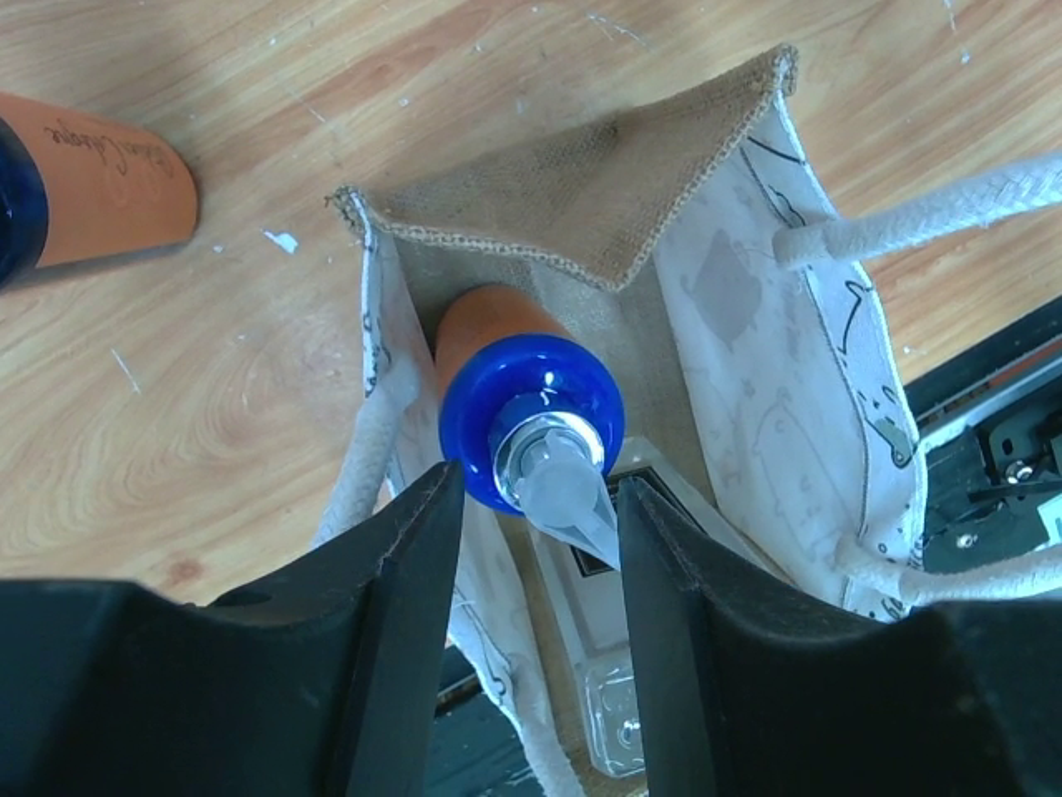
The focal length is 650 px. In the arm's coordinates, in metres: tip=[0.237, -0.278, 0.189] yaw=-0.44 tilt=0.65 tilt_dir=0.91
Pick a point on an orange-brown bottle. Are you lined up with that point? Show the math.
Orange-brown bottle: pixel (93, 186)
Where the gripper would land if lowered straight down: (538, 485)
Gap right in the image ≈ -0.121 m
Gap up in the image ≈ 0.068 m
Image right, in the arm's axes = (cos(yaw), sin(yaw)) = (cos(-0.44), sin(-0.44)) = (0.905, -0.426)
Image up, in the arm's axes = (-sin(yaw), cos(yaw)) = (0.426, 0.905)
Move = gap right × image right + gap up × image up = -0.121 × (0.905, -0.426) + 0.068 × (0.426, 0.905) = (-0.081, 0.113) m
New position = tip + move = (0.237, -0.278) + (-0.081, 0.113) = (0.156, -0.165) m
Distance to move = √((-0.081)² + 0.113²) = 0.139 m
Lined up (within 0.02 m)? 0.139 ≥ 0.02, so no
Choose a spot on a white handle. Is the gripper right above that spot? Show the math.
White handle: pixel (1023, 186)
Where the gripper would land if lowered straight down: (538, 485)
Gap right in the image ≈ 0.086 m
Gap up in the image ≈ 0.066 m
Image right, in the arm's axes = (cos(yaw), sin(yaw)) = (cos(-0.44), sin(-0.44)) = (0.905, -0.426)
Image up, in the arm's axes = (-sin(yaw), cos(yaw)) = (0.426, 0.905)
Move = gap right × image right + gap up × image up = 0.086 × (0.905, -0.426) + 0.066 × (0.426, 0.905) = (0.106, 0.023) m
New position = tip + move = (0.237, -0.278) + (0.106, 0.023) = (0.343, -0.255) m
Distance to move = √(0.106² + 0.023²) = 0.108 m
Lined up (within 0.02 m)? 0.108 ≥ 0.02, so no
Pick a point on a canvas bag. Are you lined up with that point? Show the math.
Canvas bag: pixel (699, 283)
Where the gripper would land if lowered straight down: (538, 485)
Gap right in the image ≈ 0.091 m
Gap up in the image ≈ 0.039 m
Image right, in the arm's axes = (cos(yaw), sin(yaw)) = (cos(-0.44), sin(-0.44)) = (0.905, -0.426)
Image up, in the arm's axes = (-sin(yaw), cos(yaw)) = (0.426, 0.905)
Move = gap right × image right + gap up × image up = 0.091 × (0.905, -0.426) + 0.039 × (0.426, 0.905) = (0.099, -0.003) m
New position = tip + move = (0.237, -0.278) + (0.099, -0.003) = (0.336, -0.281) m
Distance to move = √(0.099² + (-0.003)²) = 0.099 m
Lined up (within 0.02 m)? 0.099 ≥ 0.02, so no
